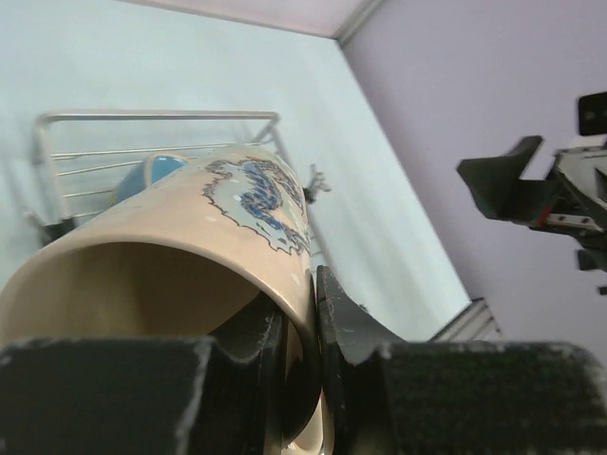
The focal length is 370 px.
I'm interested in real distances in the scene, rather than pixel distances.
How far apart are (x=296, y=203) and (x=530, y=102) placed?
2.381 feet

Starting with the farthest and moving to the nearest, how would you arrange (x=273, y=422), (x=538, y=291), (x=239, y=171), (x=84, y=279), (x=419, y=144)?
1. (x=419, y=144)
2. (x=538, y=291)
3. (x=239, y=171)
4. (x=84, y=279)
5. (x=273, y=422)

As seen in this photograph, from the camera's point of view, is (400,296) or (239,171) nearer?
(239,171)

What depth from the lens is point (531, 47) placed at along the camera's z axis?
67.6cm

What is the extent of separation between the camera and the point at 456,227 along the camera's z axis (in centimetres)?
84.6

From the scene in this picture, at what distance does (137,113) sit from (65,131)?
0.110 meters

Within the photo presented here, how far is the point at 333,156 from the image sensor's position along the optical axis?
0.728 m

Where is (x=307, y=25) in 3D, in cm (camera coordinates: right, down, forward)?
(0.9, -46.0, 84.2)

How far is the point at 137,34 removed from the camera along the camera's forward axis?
56.4 cm

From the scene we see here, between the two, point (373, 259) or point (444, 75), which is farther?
point (444, 75)

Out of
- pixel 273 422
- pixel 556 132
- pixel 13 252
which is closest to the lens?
pixel 273 422

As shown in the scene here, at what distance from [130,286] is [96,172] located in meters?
0.363

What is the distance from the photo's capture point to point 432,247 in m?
0.810

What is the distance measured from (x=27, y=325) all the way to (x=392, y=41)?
0.928 metres

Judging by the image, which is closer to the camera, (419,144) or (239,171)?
(239,171)

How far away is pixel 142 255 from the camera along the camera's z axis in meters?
0.152

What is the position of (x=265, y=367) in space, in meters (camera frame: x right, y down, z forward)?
(-0.007, 0.026, 0.069)

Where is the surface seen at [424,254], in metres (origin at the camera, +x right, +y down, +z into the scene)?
(0.255, 0.056, 0.780)

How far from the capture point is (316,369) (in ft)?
0.338

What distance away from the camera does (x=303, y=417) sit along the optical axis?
0.357 ft

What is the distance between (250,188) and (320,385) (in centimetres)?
6.7

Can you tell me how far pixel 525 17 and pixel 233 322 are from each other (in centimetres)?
82.9

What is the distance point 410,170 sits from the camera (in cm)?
89.4
